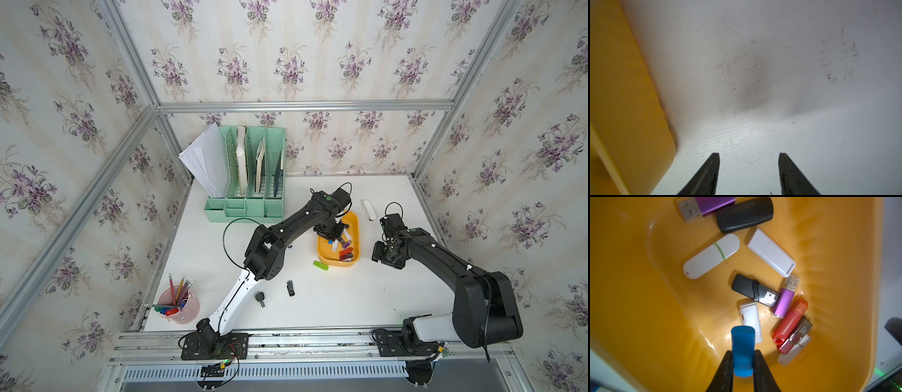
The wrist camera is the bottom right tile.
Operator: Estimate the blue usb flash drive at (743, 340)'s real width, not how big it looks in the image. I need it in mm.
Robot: 16 mm
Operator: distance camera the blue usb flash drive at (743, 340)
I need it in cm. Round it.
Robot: 8 cm
